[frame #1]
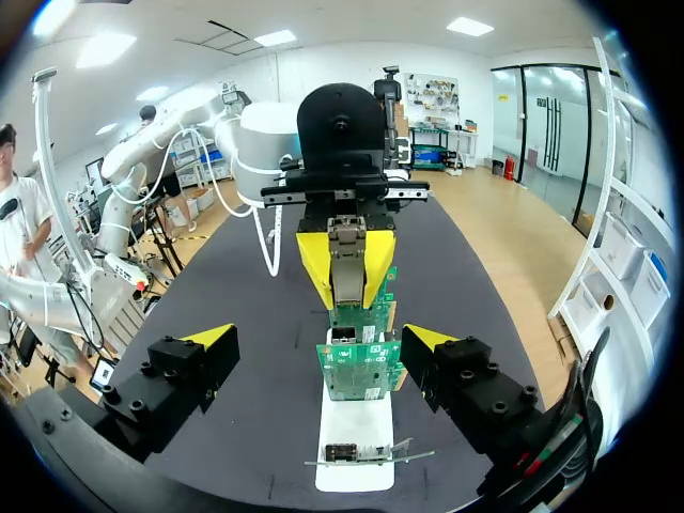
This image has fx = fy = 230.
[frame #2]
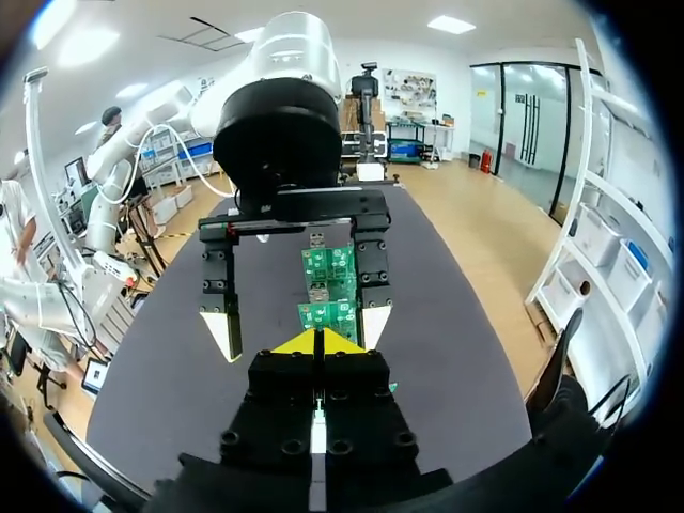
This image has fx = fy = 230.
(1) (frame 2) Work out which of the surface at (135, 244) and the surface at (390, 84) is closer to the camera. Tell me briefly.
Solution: It's the surface at (135, 244).
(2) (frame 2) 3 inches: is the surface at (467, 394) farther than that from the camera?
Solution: Yes.
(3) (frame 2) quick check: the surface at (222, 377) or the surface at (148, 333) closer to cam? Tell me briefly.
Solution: The surface at (222, 377) is the nearer one.
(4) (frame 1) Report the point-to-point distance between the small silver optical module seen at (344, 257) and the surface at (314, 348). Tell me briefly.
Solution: Straight line: 9 inches.
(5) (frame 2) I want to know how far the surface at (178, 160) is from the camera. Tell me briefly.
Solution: Close to 124 inches.
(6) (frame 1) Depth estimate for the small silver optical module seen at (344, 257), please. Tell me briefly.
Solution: It's 4 inches away.
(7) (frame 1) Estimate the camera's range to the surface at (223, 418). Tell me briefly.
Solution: The camera is 8 inches from the surface at (223, 418).
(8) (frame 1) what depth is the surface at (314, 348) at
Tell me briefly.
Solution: Maybe 11 inches.
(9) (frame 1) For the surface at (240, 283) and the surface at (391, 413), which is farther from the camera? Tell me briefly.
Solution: The surface at (240, 283) is further away.
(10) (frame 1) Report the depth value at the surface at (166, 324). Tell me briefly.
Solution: 13 inches or so.
